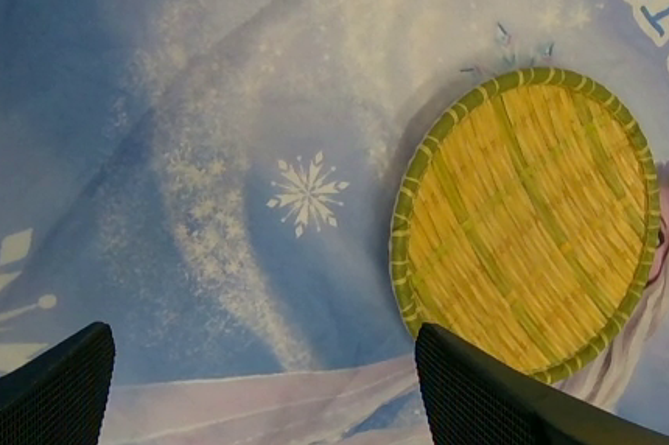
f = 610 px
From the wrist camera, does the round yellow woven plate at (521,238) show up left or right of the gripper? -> Should be right.
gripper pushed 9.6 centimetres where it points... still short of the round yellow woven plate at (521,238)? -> yes
